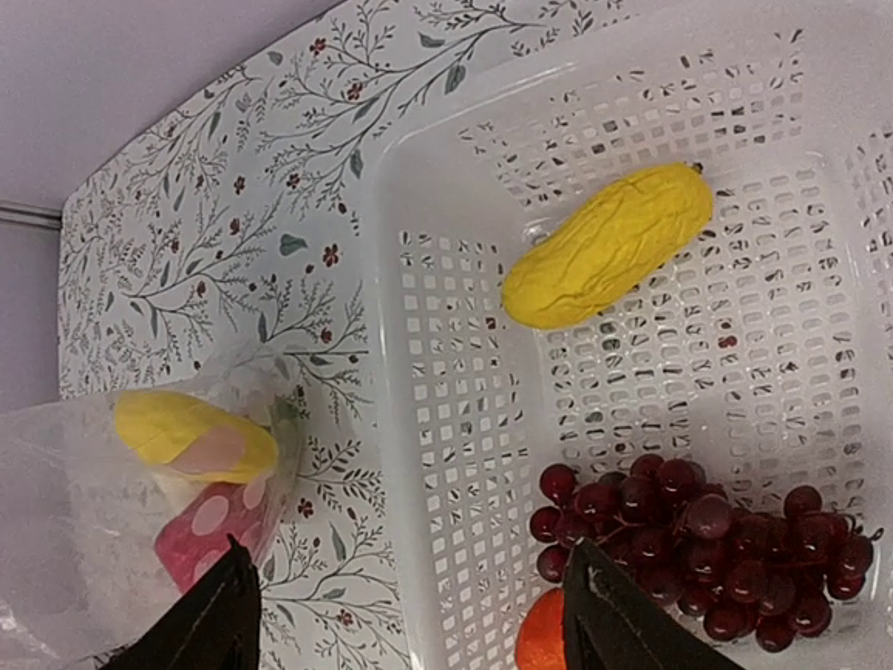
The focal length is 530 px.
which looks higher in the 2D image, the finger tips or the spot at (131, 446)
The spot at (131, 446).
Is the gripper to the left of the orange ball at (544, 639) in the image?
Yep.
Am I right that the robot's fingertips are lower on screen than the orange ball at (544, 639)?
Nope.
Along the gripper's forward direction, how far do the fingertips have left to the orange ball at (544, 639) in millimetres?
59 mm.
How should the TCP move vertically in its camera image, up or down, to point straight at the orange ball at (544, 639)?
Down.
